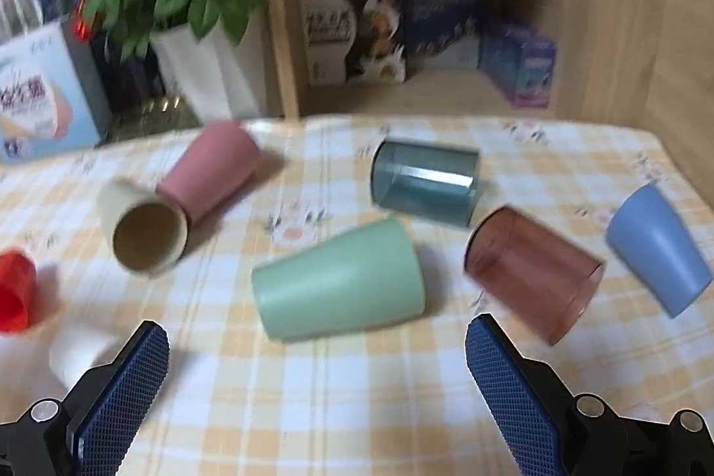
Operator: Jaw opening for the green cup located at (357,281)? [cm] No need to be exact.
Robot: Close to 6 cm.
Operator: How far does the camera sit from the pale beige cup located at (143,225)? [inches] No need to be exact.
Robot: The camera is 14 in from the pale beige cup located at (143,225).
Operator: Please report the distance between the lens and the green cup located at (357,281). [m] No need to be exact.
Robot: 0.24 m from the camera.
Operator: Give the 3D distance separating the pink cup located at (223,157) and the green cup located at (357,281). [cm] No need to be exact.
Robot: It comes to 21 cm.
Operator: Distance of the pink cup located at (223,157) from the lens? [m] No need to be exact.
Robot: Somewhere near 0.39 m.
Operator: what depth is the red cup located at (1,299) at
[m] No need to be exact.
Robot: Maybe 0.30 m.
